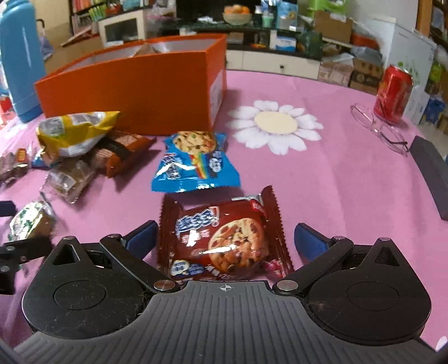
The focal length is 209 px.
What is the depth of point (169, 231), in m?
0.120
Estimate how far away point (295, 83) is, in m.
0.405
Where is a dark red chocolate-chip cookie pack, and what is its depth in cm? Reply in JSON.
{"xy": [224, 241], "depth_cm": 11.0}
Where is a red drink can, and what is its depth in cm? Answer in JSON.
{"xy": [393, 94], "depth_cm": 27.2}
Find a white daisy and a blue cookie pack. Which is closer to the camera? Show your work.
White daisy: pixel (275, 126), depth: about 26.7 cm
Blue cookie pack: pixel (193, 162), depth: about 17.3 cm
Depths: 17.3 < 26.7
Closer: blue cookie pack
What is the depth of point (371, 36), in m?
1.073
